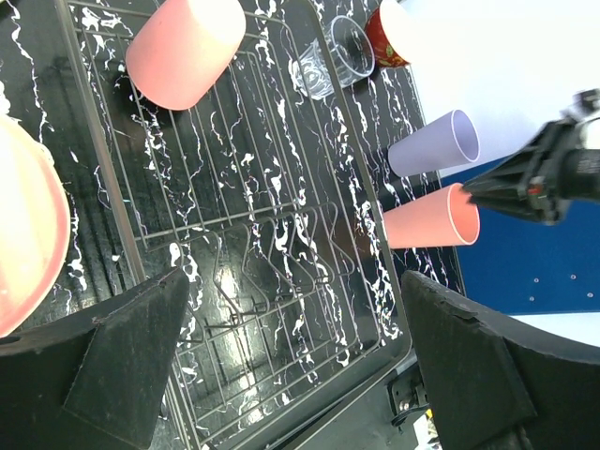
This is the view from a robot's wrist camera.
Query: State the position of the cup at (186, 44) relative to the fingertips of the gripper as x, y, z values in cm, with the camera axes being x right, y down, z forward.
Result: (-9.0, -16.6, 14.0)
